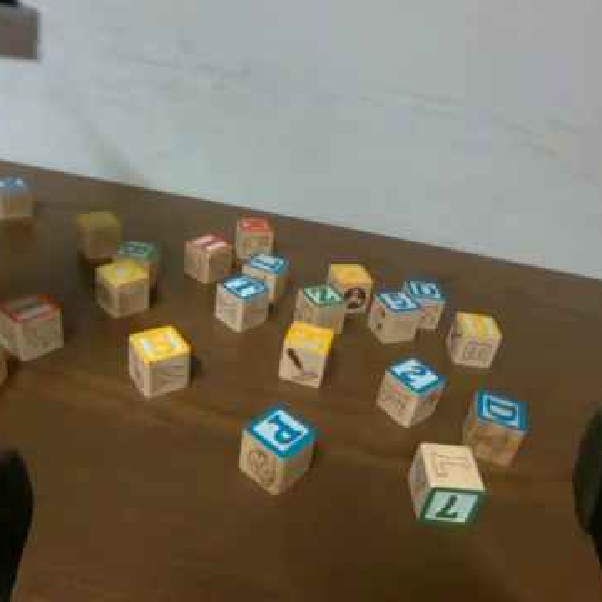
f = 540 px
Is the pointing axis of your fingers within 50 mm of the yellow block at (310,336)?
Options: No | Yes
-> No
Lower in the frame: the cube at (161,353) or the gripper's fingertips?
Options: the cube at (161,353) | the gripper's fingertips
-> the gripper's fingertips
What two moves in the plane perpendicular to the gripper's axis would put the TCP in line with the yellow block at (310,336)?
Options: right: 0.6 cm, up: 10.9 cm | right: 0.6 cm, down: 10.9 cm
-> right: 0.6 cm, down: 10.9 cm
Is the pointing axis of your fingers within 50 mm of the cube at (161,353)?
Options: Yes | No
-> No
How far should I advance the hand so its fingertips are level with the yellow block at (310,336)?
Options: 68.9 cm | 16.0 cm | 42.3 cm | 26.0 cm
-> 26.0 cm
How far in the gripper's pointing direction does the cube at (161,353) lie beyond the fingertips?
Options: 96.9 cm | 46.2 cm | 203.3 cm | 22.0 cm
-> 22.0 cm
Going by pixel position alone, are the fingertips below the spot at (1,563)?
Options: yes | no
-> no
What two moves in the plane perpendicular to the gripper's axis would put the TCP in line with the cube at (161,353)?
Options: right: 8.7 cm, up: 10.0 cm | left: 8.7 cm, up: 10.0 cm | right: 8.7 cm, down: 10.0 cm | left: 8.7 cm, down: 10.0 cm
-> left: 8.7 cm, down: 10.0 cm
